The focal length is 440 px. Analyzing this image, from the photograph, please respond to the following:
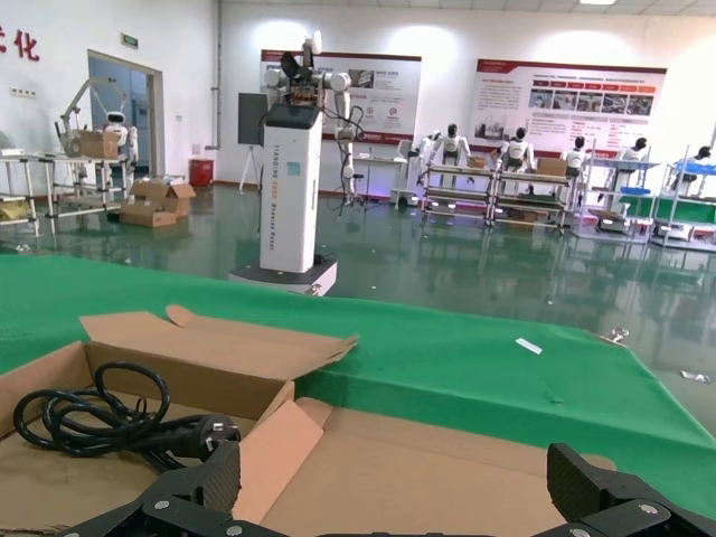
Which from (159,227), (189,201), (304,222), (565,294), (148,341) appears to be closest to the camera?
(148,341)

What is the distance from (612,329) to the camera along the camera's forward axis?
281.5 cm

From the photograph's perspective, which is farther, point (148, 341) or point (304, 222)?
point (304, 222)

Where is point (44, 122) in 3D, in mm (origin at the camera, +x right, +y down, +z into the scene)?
(-3408, -1605, 4669)

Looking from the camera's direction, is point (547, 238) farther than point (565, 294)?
Yes

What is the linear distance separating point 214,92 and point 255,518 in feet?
24.41

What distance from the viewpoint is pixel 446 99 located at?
612.0 centimetres

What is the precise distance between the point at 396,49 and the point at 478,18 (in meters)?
1.15

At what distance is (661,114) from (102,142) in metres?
6.76

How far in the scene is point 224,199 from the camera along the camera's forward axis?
20.428 feet

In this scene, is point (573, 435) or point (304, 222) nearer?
point (573, 435)

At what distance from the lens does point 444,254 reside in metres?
4.30

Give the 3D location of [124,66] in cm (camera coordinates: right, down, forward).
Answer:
(-297.8, -258.8, 547.9)

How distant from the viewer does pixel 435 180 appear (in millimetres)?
6009

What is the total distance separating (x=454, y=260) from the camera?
4165 mm

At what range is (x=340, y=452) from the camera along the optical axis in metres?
0.41

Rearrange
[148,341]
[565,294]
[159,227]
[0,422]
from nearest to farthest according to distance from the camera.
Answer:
[0,422], [148,341], [565,294], [159,227]

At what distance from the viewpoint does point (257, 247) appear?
4.12 metres

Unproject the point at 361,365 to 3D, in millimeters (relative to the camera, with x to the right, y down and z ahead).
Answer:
(2, 123, 573)

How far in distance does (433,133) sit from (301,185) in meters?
4.10

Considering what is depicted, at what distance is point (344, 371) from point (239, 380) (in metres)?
0.14

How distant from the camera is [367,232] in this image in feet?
16.40

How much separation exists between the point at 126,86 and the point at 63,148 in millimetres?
1334
